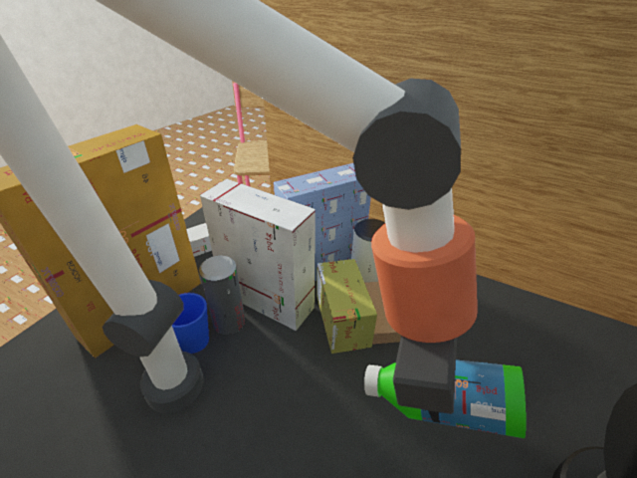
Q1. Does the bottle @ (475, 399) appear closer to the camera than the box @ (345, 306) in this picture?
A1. yes

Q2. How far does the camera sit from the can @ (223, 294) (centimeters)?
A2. 53.8 cm

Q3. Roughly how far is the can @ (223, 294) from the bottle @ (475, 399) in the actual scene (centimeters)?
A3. 35.9 cm

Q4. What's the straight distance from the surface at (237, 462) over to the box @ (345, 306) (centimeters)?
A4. 24.6 cm

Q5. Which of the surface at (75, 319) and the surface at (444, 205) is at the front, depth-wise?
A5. the surface at (444, 205)

